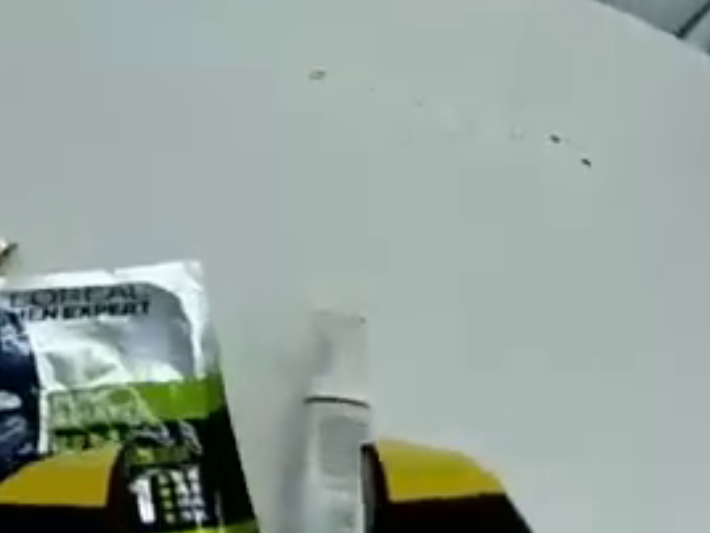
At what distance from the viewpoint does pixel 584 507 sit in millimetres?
223

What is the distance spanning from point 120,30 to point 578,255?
39.4 centimetres

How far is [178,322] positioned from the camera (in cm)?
23.8

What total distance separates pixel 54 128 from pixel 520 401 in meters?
0.311

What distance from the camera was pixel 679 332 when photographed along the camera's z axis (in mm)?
313

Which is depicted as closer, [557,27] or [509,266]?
[509,266]

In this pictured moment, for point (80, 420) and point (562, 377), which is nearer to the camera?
point (80, 420)

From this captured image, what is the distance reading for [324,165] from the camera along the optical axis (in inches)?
13.30

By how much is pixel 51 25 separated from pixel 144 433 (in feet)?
1.245

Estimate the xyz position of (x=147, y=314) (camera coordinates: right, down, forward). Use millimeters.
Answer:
(-92, 23, 235)

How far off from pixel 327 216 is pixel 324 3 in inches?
12.56

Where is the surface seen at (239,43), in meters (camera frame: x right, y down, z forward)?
(-0.092, -0.184, 0.426)

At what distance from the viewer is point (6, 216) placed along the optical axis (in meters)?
0.251

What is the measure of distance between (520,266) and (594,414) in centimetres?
9.9

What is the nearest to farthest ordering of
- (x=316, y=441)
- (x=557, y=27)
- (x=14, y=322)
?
(x=316, y=441) < (x=14, y=322) < (x=557, y=27)

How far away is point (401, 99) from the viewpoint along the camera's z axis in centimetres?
41.6

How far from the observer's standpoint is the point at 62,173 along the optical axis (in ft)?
0.921

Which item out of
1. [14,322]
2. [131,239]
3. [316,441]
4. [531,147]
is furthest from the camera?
[531,147]

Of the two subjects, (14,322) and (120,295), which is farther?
(120,295)

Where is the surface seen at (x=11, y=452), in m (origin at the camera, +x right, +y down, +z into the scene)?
(-0.126, 0.076, 0.176)

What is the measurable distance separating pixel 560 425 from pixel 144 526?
0.189 meters

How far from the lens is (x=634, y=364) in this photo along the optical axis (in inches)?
11.29

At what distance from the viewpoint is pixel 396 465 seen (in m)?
0.090
